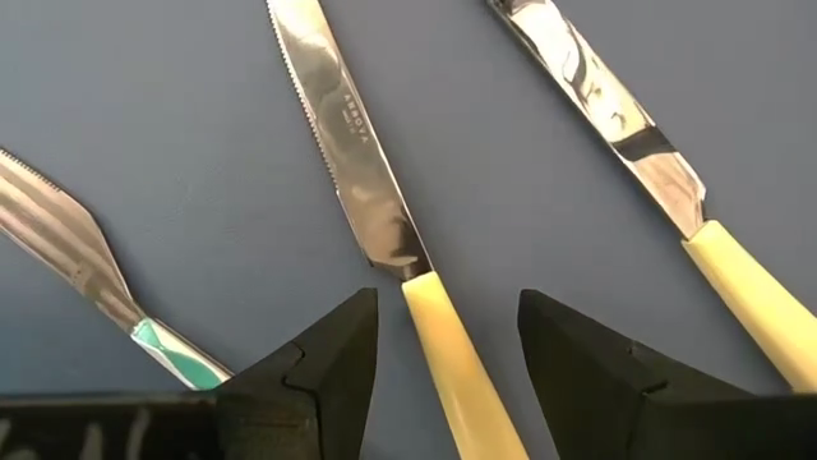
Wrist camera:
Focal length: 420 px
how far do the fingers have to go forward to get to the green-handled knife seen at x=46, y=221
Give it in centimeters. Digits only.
0.9
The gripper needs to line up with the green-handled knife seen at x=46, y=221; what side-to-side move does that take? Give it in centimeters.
left: 11.0
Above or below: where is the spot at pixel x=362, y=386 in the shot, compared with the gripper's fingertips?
below
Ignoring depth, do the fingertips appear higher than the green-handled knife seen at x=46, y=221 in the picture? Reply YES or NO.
NO
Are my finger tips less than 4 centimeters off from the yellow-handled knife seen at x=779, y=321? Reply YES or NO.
NO
